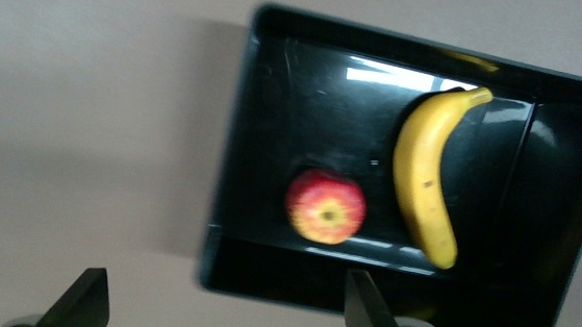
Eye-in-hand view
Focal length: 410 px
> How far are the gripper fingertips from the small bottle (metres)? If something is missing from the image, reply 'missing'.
missing
> Give a pixel on the long curved yellow banana, and its distance along the optical axis in metres. If something is missing from the image, reply 'missing'.
426,177, 0.391 meters
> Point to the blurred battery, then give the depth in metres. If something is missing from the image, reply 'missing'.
missing
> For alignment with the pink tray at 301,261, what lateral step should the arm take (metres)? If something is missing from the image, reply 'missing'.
missing
